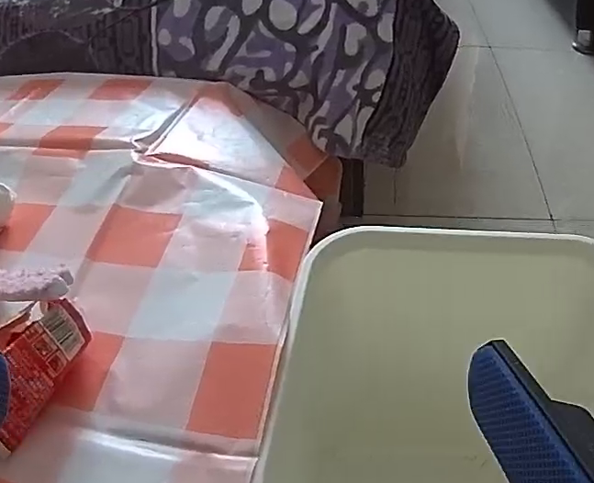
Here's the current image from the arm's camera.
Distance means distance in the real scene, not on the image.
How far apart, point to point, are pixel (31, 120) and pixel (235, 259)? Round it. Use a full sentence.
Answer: The 3D distance between pixel (31, 120) and pixel (235, 259) comes to 31 centimeters.
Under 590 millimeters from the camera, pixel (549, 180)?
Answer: No.
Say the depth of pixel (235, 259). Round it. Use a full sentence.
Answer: The estimated depth of pixel (235, 259) from the camera is 37 centimeters.
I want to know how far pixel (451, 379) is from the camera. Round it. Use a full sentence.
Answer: Seen from the camera, pixel (451, 379) lies at a depth of 44 centimeters.
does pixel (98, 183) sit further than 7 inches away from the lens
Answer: Yes.
